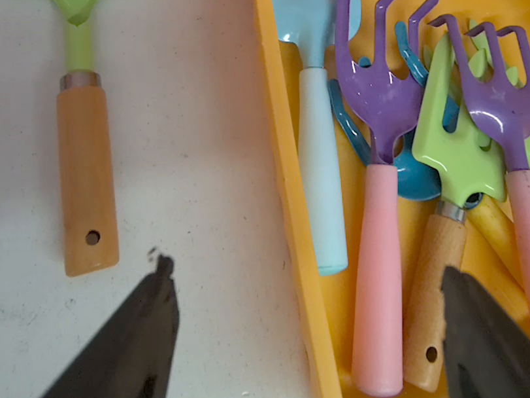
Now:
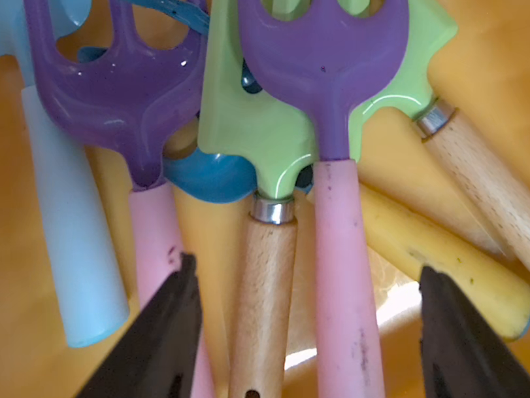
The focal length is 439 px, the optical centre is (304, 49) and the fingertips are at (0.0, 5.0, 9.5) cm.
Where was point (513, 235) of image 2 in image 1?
out of view
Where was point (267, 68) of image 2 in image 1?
[475, 106]
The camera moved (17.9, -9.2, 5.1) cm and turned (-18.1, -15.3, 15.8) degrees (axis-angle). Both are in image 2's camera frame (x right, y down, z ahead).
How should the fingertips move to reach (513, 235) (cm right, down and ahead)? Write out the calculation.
Same point in image 1: out of view, so can't triangulate
Depth ≈ 18.2 cm
Right of the camera ≈ 8.7 cm
Down from the camera ≈ 7.2 cm
Offset = (right, down, depth) - fingertips = (8.7, 7.2, 18.2) - (0.0, 5.0, 9.5) = (8.7, 2.2, 8.7) cm
If I closed now, would that point be between the fingertips? no
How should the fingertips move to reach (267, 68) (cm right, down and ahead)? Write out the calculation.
Same point in image 1: (475, 106)
Lens distortion: small
Without the rotation = (475, 106) rotated by (18.1, 15.3, -15.8) degrees = (627, -113)
Parallax in x = 627 - 267 = 360 px
Pixels from centre = 627 - 304 = 323 px
Depth = (focal length × move right - pixels from centre × move ahead) / parallax = (439 × 17.9 - 323 × 5.1) / 360 = (7858.1 - 1647.3) / 360 = 6210.8 / 360 = 17.3 cm
Right of the camera = (x - centre x) × depth / focal length = (267 - 304) × 17.3 / 439 = -1.5 cm
Down from the camera = (y - centre y) × depth / focal length = (68 - 49) × 17.3 / 439 = 0.7 cm
Offset = (right, down, depth) - fingertips = (-1.5, 0.7, 17.3) - (0.0, 5.0, 9.5) = (-1.5, -4.3, 7.8) cm
If I closed now, would that point be between the fingertips? no
